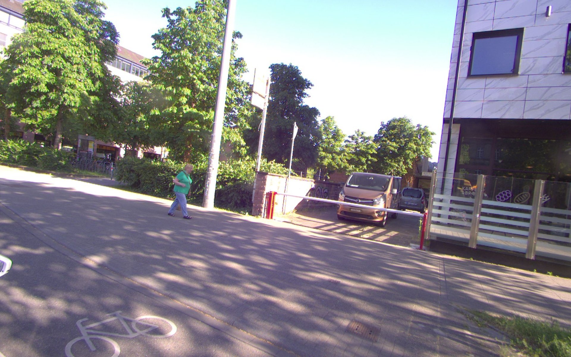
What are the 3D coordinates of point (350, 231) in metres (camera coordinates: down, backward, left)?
(1.44, -9.75, -2.13)

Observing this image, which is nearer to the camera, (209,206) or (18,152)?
(209,206)

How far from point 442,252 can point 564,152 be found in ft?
25.6

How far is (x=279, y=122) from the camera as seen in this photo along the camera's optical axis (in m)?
22.4

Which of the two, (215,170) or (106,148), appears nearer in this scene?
(215,170)

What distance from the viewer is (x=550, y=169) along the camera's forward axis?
13.2 metres

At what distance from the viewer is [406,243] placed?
345 inches

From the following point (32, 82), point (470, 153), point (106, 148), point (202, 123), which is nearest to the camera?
point (470, 153)

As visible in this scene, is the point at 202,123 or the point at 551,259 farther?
the point at 202,123

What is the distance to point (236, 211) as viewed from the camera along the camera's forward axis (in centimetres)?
1132

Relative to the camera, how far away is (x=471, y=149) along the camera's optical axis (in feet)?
40.4

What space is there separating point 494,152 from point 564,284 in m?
6.66

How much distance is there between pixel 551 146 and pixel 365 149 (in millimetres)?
22815

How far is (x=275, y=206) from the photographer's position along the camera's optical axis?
11.0 meters

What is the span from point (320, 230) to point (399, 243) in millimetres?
2412

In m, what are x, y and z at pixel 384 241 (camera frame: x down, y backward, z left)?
(1.59, -8.89, -2.97)

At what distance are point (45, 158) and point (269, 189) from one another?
1593 centimetres

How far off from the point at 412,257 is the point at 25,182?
15.9m

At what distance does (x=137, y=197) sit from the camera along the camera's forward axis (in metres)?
12.0

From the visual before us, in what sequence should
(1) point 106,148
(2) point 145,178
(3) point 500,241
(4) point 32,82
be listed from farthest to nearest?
(1) point 106,148, (4) point 32,82, (2) point 145,178, (3) point 500,241

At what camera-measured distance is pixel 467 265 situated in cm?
679

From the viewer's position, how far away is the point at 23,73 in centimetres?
1677

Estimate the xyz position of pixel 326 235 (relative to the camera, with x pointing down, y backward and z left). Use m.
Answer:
(1.39, -8.59, -1.15)
